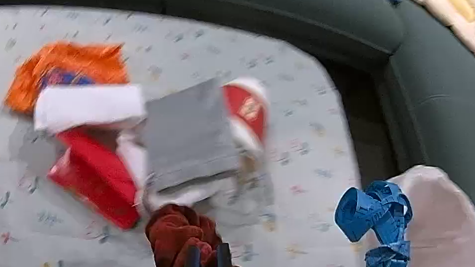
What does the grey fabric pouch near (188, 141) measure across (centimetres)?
approx. 6.9 cm

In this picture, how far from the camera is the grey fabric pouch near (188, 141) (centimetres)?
approx. 23.7 cm

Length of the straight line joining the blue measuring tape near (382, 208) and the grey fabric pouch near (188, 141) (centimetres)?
approx. 15.4 cm

